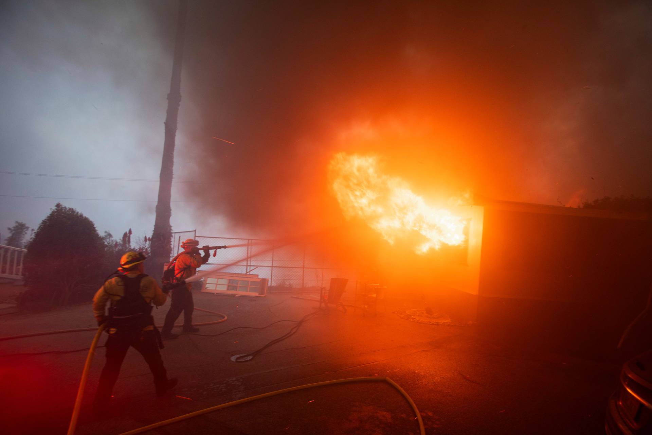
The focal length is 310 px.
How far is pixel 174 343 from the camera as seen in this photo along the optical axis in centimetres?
612

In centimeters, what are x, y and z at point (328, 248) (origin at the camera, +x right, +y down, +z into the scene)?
(14, 169, 1686)

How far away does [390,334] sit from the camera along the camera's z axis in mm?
7391

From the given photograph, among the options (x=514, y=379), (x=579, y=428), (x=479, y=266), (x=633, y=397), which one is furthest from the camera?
(x=479, y=266)

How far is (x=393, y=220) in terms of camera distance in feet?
38.7

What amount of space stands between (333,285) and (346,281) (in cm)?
53

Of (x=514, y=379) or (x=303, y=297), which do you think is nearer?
(x=514, y=379)

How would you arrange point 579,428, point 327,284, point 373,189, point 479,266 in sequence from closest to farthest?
point 579,428, point 479,266, point 373,189, point 327,284

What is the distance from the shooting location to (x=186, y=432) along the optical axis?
3.12 metres

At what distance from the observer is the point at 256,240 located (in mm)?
12797

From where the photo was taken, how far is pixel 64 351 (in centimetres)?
531

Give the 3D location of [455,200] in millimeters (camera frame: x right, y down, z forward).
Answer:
(4308, -557, 10375)

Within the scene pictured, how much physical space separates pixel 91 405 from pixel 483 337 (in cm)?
774

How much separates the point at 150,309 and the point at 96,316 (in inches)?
21.6

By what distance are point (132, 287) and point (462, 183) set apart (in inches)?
557

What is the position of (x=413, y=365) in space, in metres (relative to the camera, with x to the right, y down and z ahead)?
(1.49, 2.51, 5.33)

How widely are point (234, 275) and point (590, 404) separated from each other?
11.6 metres

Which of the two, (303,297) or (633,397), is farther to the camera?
(303,297)

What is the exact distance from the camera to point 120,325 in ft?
12.1

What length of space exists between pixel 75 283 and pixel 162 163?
21.3ft

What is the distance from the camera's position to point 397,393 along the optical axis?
4.19 m

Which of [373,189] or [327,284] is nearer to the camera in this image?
[373,189]

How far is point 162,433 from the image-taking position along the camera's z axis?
3.09 m
